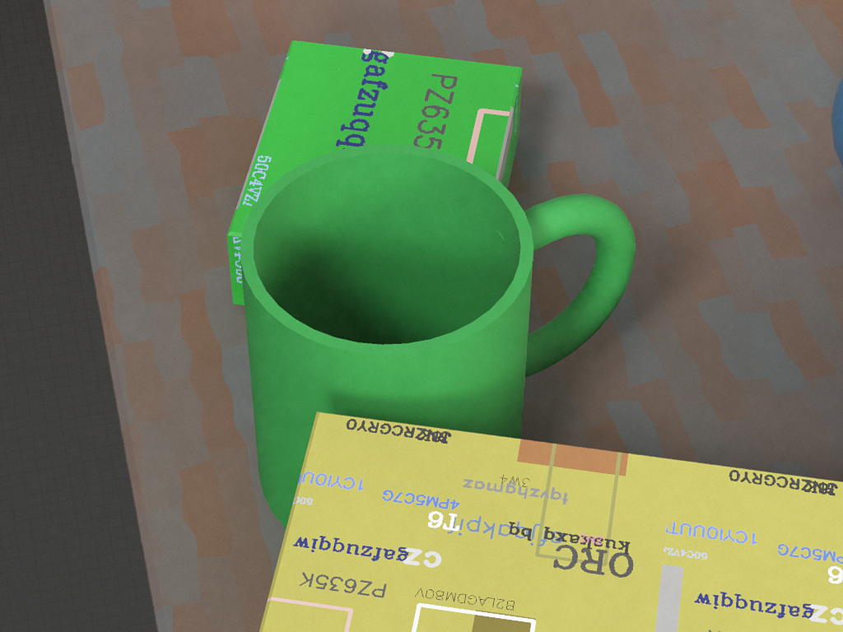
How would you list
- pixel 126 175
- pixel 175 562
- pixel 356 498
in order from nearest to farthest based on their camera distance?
pixel 356 498
pixel 175 562
pixel 126 175

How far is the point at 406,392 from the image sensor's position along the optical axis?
18.27 inches

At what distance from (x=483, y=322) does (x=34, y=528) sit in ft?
3.99

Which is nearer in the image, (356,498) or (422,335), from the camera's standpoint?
(356,498)

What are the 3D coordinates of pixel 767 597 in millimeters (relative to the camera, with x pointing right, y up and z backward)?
(71, -57, -422)

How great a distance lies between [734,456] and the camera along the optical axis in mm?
538

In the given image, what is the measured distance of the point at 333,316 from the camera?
1.757ft

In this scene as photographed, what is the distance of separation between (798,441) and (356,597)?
16.7cm

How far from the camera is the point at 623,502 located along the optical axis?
43.8 cm

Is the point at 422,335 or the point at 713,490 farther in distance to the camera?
the point at 422,335

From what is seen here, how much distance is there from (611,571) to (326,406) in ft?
0.27

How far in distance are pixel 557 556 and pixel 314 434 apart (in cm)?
6.1

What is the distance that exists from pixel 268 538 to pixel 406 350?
8.8 centimetres

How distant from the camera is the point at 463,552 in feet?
1.41

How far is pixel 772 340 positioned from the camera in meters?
0.56

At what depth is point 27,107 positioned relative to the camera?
1.95m

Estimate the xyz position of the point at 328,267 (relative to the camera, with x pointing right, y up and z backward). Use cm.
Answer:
(-2.3, 1.2, -52.1)

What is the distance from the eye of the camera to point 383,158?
1.636ft

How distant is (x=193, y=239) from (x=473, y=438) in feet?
0.55

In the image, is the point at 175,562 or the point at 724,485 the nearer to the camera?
the point at 724,485

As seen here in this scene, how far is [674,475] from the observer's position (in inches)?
17.42

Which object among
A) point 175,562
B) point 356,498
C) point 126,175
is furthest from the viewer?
point 126,175

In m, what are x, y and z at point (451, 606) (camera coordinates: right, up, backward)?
(0.006, -0.059, -0.419)
